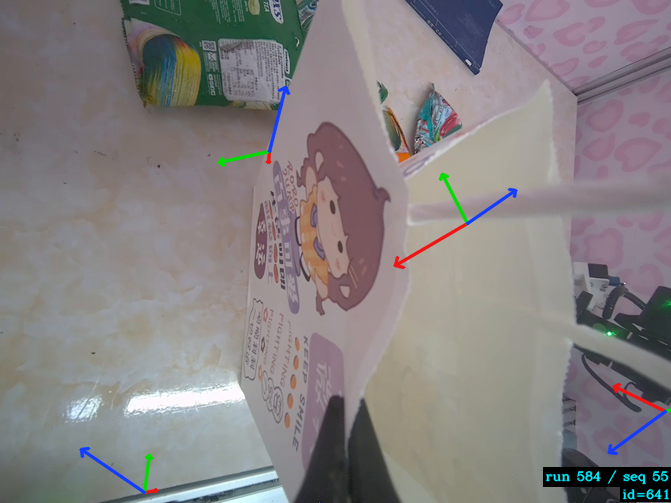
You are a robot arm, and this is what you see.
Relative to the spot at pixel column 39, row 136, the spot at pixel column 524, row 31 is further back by 34.5 centimetres.
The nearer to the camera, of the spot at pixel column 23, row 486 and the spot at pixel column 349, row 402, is the spot at pixel column 349, row 402.
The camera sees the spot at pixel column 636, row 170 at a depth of 62.2 centimetres.
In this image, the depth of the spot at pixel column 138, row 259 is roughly 27.0 centimetres.
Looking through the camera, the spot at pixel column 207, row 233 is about 29.7 centimetres away.
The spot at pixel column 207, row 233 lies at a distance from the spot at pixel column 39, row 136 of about 14.5 centimetres.
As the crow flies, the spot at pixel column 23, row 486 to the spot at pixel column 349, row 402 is 32.3 centimetres.
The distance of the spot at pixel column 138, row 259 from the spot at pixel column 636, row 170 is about 96.0 centimetres.
